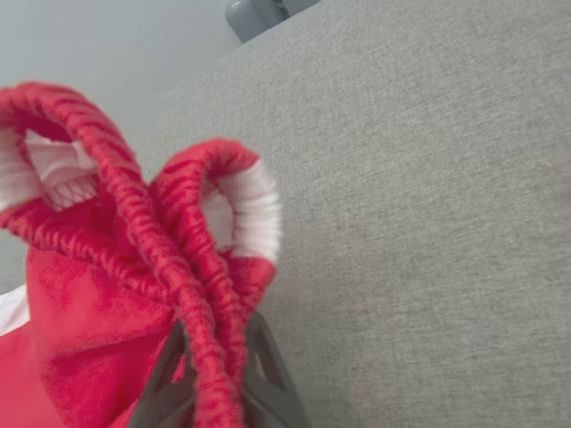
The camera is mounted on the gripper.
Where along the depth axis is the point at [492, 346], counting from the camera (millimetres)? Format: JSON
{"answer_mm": 143}
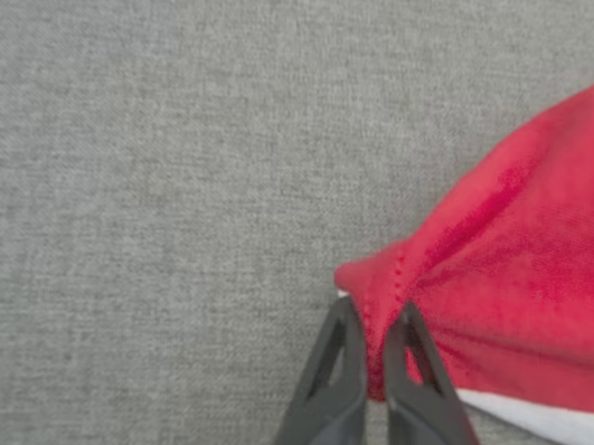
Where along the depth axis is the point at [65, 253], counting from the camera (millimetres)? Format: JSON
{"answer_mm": 129}
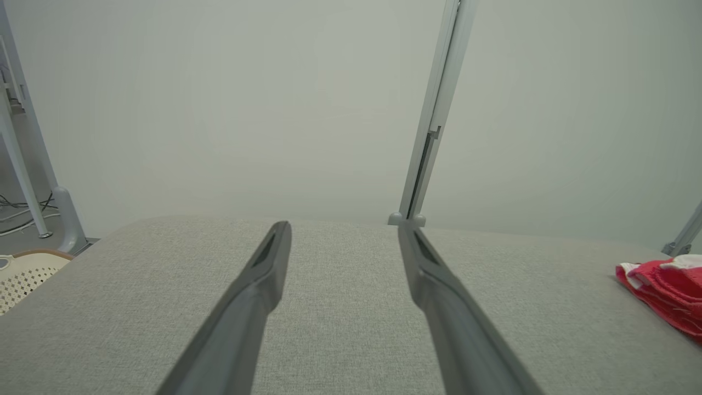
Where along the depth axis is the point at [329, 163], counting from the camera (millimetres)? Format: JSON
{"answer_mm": 739}
